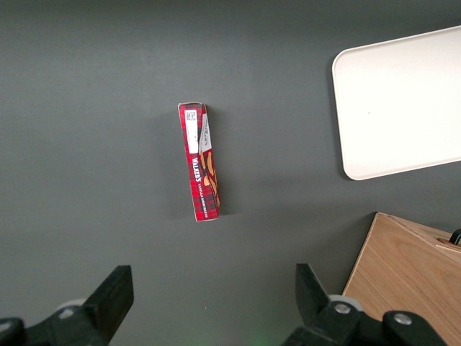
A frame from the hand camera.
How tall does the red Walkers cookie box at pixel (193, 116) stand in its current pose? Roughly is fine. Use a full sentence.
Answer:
As it sits, the red Walkers cookie box at pixel (193, 116) is 4 inches tall.
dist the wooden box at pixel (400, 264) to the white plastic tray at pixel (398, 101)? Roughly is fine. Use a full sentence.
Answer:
The direct distance between the wooden box at pixel (400, 264) and the white plastic tray at pixel (398, 101) works out to 13 inches.
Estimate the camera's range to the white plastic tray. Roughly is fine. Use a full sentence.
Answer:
From the viewpoint of this photo, the white plastic tray is 22 inches away.
